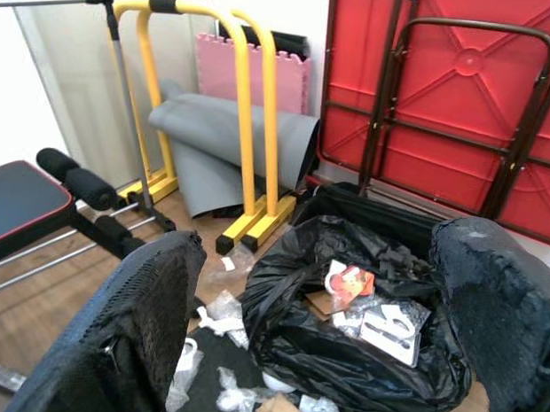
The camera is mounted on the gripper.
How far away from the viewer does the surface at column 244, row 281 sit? 42.3 in
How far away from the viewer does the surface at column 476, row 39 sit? 32.7 in
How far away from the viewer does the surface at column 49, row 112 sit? 43.2 in
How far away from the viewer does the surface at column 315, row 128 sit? 46.2 in
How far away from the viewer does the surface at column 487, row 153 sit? 36.2 in
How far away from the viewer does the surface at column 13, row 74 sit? 39.3 in
